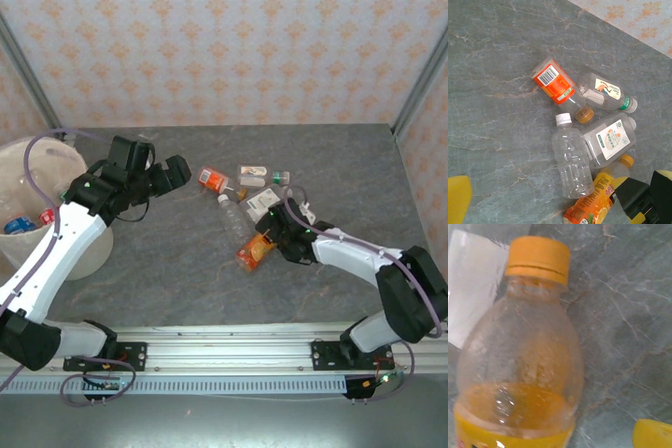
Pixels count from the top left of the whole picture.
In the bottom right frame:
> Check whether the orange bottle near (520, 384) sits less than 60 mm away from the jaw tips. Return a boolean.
True
